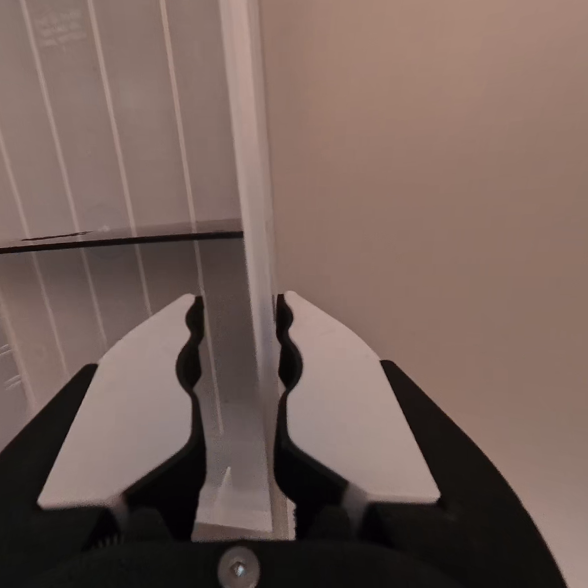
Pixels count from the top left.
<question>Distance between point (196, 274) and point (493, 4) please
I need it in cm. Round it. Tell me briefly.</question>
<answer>The distance of point (196, 274) from point (493, 4) is about 16 centimetres.</answer>
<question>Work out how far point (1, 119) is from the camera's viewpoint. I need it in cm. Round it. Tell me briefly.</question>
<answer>Point (1, 119) lies at roughly 18 centimetres from the camera.</answer>
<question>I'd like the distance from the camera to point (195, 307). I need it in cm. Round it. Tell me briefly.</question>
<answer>The distance from the camera to point (195, 307) is 12 centimetres.</answer>
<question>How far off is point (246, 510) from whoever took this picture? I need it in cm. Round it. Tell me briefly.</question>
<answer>The range from the camera to point (246, 510) is 23 centimetres.</answer>
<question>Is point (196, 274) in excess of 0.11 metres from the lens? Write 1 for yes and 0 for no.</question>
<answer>1</answer>
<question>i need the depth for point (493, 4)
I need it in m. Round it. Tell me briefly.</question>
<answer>Measured from the camera, point (493, 4) is 0.16 metres away.</answer>
